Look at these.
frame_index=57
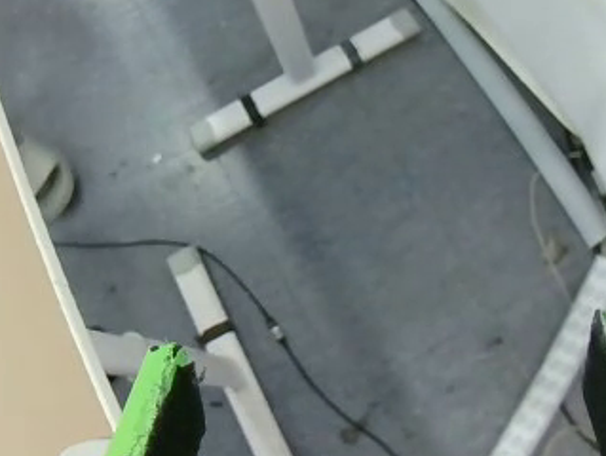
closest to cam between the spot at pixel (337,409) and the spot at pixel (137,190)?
The spot at pixel (337,409).
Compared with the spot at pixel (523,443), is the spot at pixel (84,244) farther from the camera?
Yes.
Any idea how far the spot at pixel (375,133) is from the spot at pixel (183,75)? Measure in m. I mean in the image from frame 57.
Approx. 0.44 meters.
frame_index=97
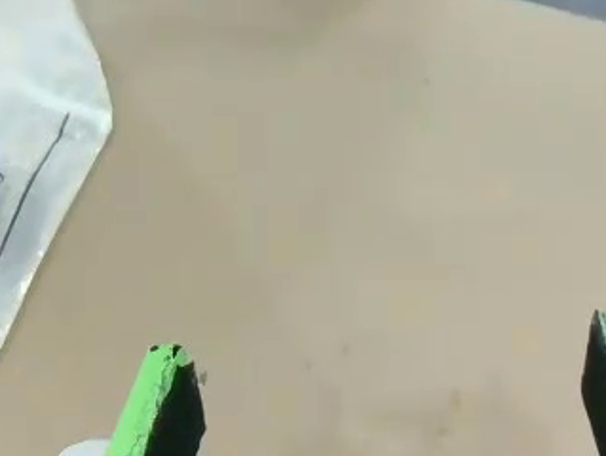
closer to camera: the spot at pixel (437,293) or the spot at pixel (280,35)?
The spot at pixel (437,293).
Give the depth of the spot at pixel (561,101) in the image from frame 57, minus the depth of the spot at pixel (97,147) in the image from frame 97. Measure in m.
0.57 meters.
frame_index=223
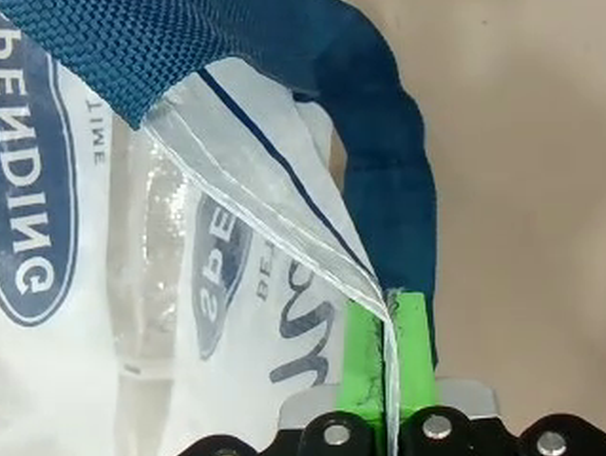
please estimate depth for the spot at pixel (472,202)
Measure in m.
Approx. 0.24 meters.
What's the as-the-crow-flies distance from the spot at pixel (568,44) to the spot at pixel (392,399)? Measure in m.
Approx. 0.16 meters.
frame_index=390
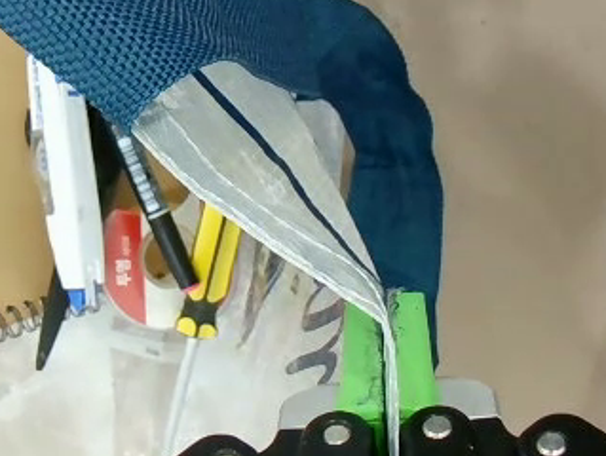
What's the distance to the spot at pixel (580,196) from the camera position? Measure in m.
Approx. 0.23 meters.
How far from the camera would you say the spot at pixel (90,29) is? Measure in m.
Approx. 0.12 meters.
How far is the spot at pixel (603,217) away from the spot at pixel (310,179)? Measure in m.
Approx. 0.14 meters.
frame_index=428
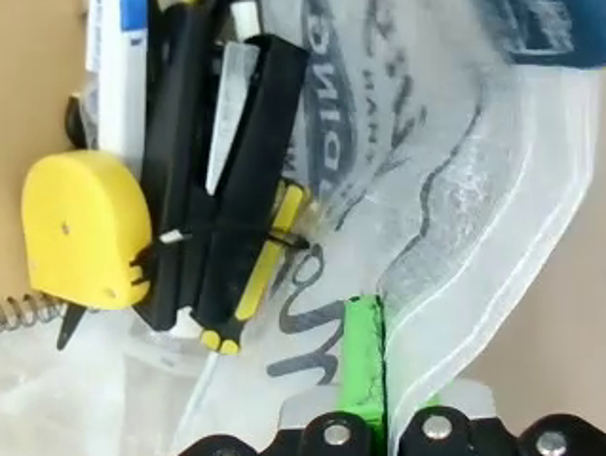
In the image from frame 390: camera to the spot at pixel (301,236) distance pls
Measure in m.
Approx. 0.13 meters.
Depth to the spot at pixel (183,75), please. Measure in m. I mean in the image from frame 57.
Approx. 1.45 meters.
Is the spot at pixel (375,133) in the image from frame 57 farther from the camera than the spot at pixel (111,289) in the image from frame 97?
Yes.
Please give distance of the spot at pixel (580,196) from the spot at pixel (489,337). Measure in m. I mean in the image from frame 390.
Approx. 0.06 meters.
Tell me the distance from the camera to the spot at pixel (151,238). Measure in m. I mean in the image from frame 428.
Approx. 0.27 meters.
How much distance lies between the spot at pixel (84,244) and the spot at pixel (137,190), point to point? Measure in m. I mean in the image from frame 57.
Approx. 0.16 meters.
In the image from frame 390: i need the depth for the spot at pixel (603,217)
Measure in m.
Approx. 0.23 meters.
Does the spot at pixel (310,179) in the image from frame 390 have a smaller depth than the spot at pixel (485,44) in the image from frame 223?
Yes.
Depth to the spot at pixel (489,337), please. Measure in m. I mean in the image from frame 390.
Approx. 0.24 meters.
